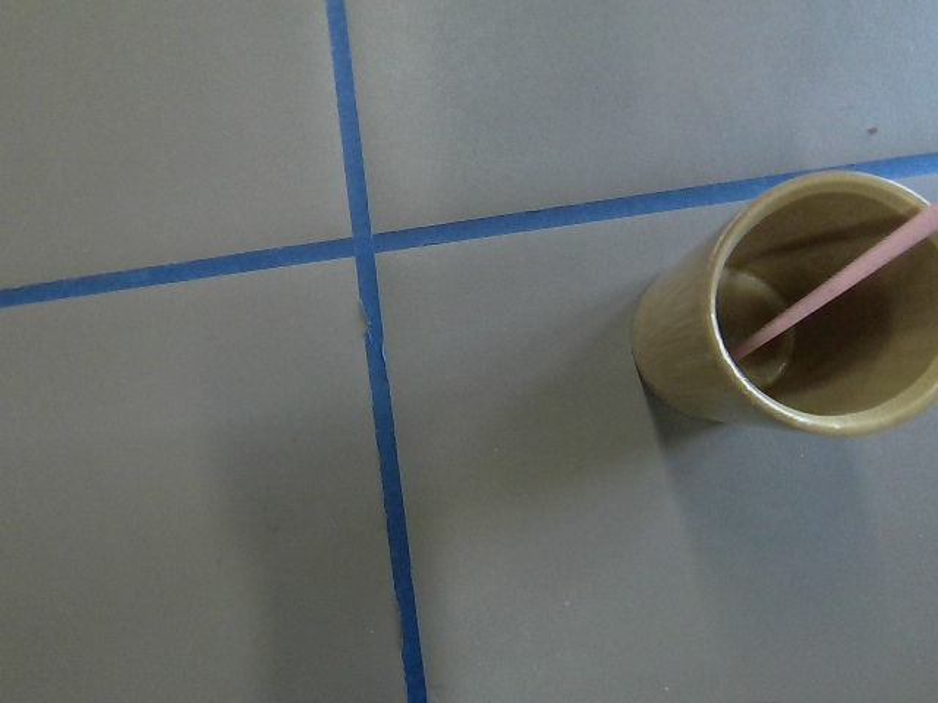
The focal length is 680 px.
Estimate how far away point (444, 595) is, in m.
0.342
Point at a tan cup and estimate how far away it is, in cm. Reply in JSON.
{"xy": [855, 369], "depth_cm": 26.2}
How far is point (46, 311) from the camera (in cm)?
36.1
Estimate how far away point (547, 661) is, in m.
0.337
